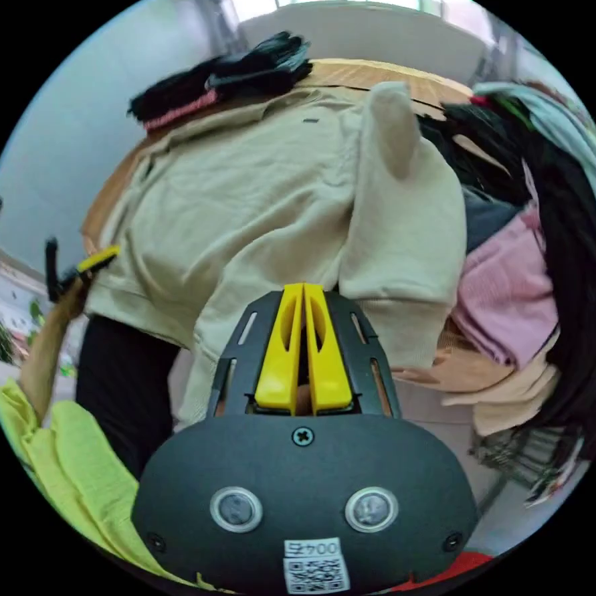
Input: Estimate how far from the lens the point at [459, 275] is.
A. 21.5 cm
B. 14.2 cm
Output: B. 14.2 cm
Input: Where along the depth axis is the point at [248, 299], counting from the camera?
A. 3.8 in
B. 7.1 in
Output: B. 7.1 in
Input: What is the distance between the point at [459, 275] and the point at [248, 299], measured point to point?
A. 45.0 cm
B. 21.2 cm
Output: B. 21.2 cm
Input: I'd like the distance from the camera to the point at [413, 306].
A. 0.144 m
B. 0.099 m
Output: A. 0.144 m
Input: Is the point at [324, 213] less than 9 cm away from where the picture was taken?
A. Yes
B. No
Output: B. No
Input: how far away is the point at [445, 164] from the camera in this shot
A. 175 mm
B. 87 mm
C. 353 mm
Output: A. 175 mm
